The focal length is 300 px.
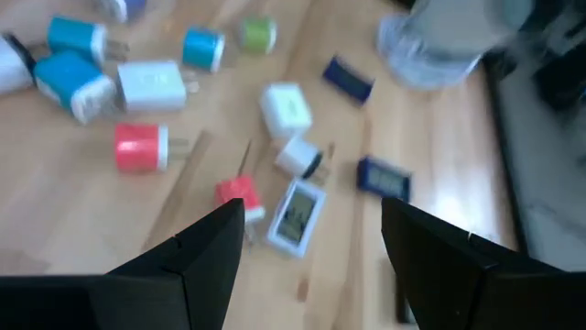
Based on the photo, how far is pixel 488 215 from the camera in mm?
386

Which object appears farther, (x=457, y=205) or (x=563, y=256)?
(x=563, y=256)

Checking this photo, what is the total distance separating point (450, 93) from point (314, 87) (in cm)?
26.1

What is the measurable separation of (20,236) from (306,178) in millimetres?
203

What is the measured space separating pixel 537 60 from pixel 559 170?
1375 millimetres

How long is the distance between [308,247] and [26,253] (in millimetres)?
196

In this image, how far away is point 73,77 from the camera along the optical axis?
0.691ft

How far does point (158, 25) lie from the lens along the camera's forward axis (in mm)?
297

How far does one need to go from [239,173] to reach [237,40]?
161mm

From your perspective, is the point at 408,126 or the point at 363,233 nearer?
the point at 363,233

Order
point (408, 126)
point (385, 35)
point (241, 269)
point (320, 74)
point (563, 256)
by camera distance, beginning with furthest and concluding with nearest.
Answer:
1. point (563, 256)
2. point (385, 35)
3. point (408, 126)
4. point (320, 74)
5. point (241, 269)

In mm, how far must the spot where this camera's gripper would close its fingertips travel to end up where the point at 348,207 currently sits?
196

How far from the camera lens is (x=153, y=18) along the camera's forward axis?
298mm

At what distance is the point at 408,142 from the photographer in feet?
1.25

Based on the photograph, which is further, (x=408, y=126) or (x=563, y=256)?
(x=563, y=256)

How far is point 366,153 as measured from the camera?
1.119 ft

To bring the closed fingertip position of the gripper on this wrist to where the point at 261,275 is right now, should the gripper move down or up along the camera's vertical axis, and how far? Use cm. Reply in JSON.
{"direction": "down", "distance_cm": 6.9}

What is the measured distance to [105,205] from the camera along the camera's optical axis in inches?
8.34

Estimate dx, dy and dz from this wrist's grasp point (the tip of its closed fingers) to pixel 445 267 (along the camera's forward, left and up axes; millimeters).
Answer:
(-39, -26, -6)

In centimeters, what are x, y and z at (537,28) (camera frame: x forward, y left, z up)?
(33.3, -27.8, 15.2)

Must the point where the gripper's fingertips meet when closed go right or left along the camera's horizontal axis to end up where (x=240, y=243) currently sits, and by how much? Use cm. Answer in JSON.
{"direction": "left", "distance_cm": 2.7}

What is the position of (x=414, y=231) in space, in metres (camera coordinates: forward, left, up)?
(0.083, -0.034, -0.019)

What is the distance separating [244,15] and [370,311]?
34.4 centimetres

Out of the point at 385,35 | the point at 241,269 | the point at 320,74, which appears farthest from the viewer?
the point at 385,35

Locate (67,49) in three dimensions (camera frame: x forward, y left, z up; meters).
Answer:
(0.227, 0.172, 0.087)

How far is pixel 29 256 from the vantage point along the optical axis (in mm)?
183

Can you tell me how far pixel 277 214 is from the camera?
249mm
